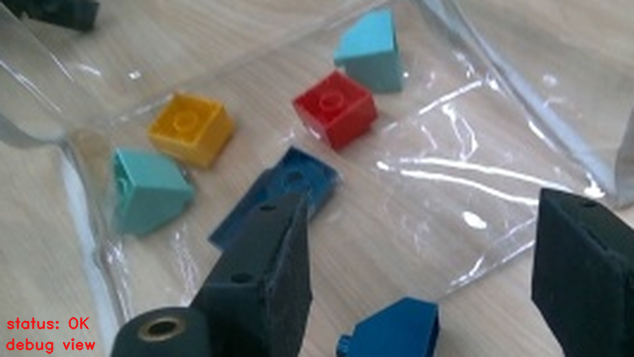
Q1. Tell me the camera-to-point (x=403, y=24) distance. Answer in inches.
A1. About 12.7 inches

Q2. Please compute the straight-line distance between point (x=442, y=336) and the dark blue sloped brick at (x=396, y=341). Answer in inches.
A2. About 1.4 inches

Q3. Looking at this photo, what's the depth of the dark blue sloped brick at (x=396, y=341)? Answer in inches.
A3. About 7.5 inches

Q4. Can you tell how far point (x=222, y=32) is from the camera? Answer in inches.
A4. About 14.0 inches

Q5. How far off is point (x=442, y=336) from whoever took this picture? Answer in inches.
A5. About 8.5 inches

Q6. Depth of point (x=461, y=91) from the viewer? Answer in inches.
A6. About 11.2 inches

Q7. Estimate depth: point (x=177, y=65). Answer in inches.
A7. About 13.7 inches

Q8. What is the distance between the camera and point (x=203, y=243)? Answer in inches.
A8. About 10.6 inches

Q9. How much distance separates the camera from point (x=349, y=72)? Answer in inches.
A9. About 11.1 inches

